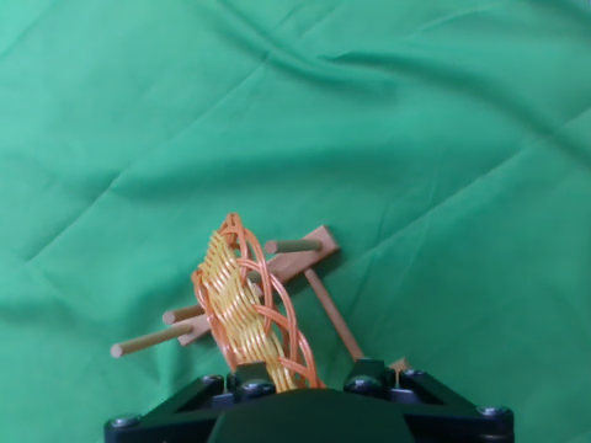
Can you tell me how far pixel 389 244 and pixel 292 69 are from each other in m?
0.16

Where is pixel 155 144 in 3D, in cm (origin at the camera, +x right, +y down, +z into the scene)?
(-12.1, -6.7, 48.8)

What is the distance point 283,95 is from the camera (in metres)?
0.45

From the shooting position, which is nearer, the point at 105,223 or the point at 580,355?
the point at 580,355

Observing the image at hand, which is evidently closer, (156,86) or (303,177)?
(303,177)

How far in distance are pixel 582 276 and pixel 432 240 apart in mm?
103

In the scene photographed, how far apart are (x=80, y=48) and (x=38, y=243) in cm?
18.3

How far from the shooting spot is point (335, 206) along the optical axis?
0.43 m

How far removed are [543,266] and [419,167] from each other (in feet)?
0.37

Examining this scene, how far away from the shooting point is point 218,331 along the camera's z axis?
32.4 cm

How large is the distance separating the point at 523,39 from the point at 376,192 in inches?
5.90

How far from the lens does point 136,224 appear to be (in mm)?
495

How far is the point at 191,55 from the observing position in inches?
18.77

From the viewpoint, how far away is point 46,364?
0.53m

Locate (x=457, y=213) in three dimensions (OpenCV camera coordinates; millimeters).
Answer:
(118, -6, 403)

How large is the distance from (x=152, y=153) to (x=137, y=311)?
5.47 inches

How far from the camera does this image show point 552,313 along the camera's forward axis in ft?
1.25

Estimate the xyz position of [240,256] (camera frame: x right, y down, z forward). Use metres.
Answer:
(-0.033, 0.021, 0.339)

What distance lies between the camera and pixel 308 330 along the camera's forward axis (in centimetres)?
44.1

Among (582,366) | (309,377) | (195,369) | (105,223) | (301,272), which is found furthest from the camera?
(105,223)

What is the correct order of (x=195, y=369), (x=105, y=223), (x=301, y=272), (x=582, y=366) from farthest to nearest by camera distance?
(x=105, y=223) > (x=195, y=369) > (x=301, y=272) > (x=582, y=366)

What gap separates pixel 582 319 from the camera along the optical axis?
374mm

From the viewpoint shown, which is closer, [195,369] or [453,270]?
[453,270]
